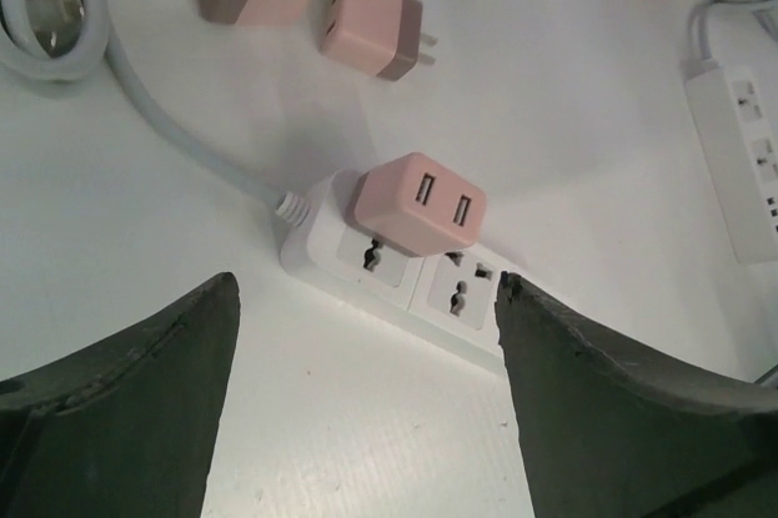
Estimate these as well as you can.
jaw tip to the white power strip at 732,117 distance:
15.8 inches
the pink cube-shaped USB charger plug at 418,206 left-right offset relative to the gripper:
right 0.7 inches
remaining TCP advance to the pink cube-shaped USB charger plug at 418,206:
1.9 inches
